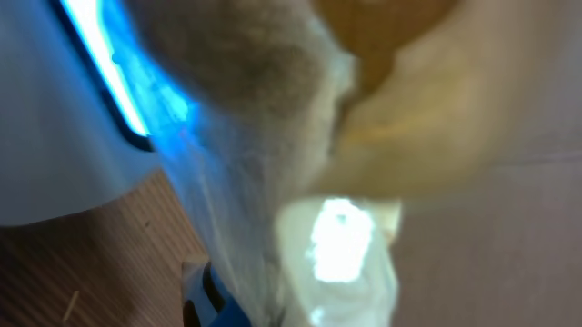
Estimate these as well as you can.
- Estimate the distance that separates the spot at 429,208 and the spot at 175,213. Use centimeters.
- 22.0 centimeters
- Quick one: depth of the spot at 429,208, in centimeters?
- 26.8 centimeters
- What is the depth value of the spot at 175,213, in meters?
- 0.230 meters
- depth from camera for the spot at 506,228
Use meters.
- 0.267 meters
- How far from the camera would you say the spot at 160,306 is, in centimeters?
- 19.9 centimeters
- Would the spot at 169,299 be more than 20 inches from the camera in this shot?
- No
